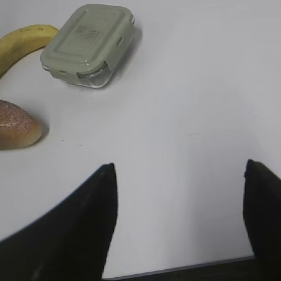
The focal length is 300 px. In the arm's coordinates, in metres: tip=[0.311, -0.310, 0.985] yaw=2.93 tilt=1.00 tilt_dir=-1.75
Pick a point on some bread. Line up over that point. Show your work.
Bread: at (7, 125)
Spot straight below the gripper: (187, 266)
Offset right in the picture ≈ -0.219 m
Offset up in the picture ≈ 0.161 m
Picture right, in the arm's axes = (cos(yaw), sin(yaw)) = (cos(2.93), sin(2.93)) = (-0.978, 0.210)
Picture up, in the arm's axes = (-sin(yaw), cos(yaw)) = (-0.210, -0.978)
Move = offset right × picture right + offset up × picture up = -0.219 × (-0.978, 0.210) + 0.161 × (-0.210, -0.978) = (0.180, -0.203) m
Target = tip + move = (0.311, -0.310) + (0.180, -0.203) = (0.491, -0.513) m
Distance to move = √(0.180² + (-0.203)²) = 0.271 m
Lined up before the move (within 0.02 m)? 0.271 ≥ 0.02, so no
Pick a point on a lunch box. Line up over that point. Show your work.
Lunch box: at (89, 42)
Spot straight below the gripper: (187, 266)
Offset right in the picture ≈ -0.129 m
Offset up in the picture ≈ 0.283 m
Picture right, in the arm's axes = (cos(yaw), sin(yaw)) = (cos(2.93), sin(2.93)) = (-0.978, 0.210)
Picture up, in the arm's axes = (-sin(yaw), cos(yaw)) = (-0.210, -0.978)
Move = offset right × picture right + offset up × picture up = -0.129 × (-0.978, 0.210) + 0.283 × (-0.210, -0.978) = (0.067, -0.304) m
Target = tip + move = (0.311, -0.310) + (0.067, -0.304) = (0.378, -0.614) m
Distance to move = √(0.067² + (-0.304)²) = 0.311 m
Lined up before the move (within 0.02 m)? 0.311 ≥ 0.02, so no
